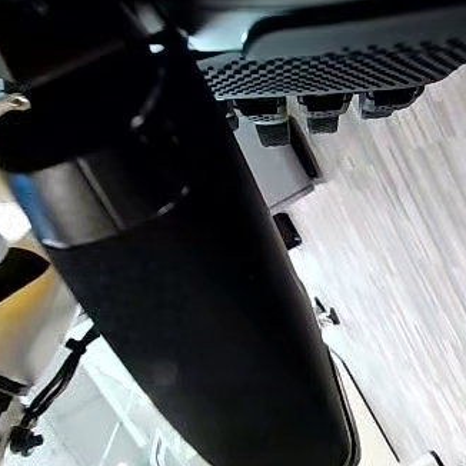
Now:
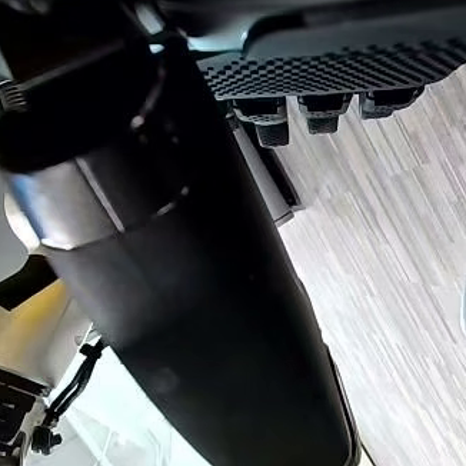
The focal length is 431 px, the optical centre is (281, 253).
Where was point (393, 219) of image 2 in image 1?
[415, 195]
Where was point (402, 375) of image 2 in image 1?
[418, 354]
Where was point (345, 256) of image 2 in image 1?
[364, 232]
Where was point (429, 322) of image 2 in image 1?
[447, 302]
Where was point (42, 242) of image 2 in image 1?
on the gripper
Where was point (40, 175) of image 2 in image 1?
on the gripper
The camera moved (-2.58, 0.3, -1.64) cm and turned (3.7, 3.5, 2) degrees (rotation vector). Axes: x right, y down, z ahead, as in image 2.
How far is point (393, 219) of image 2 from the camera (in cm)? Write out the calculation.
In image 1: (415, 195)
Lens distortion: small
Without the rotation = (415, 195) rotated by (-3.7, -3.5, -2) degrees = (384, 220)
Shift in x = 384 - 393 = -9 px, too small to triangulate
Estimated depth ~ 106.6 cm
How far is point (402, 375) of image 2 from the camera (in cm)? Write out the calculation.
In image 1: (418, 354)
Lens distortion: small
Without the rotation = (418, 354) rotated by (-3.7, -3.5, -2) degrees = (395, 377)
Shift in x = 395 - 402 = -7 px, too small to triangulate
Estimated depth ~ 146.3 cm
